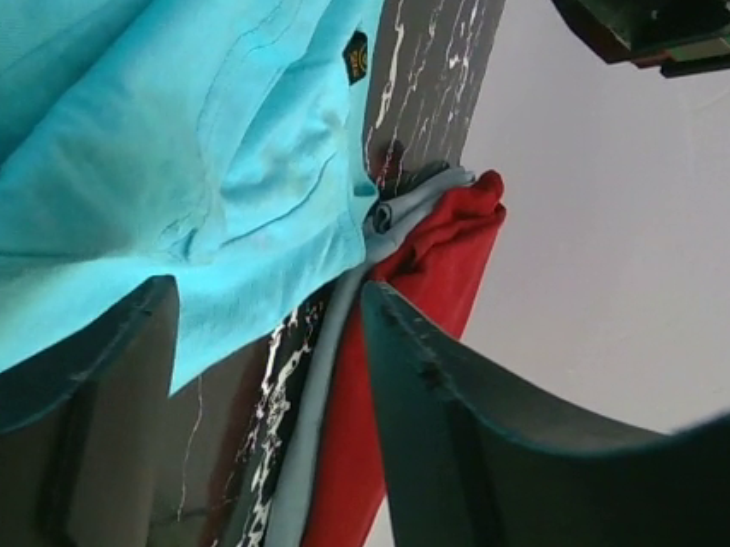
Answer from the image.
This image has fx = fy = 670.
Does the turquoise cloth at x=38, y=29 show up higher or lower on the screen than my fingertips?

In the camera image, the turquoise cloth at x=38, y=29 appears higher than the fingertips.

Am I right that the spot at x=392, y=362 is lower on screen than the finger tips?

Yes.

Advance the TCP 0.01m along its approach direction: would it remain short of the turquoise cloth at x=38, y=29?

Yes.

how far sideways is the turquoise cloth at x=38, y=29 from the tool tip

Best guess: 45mm to the left.

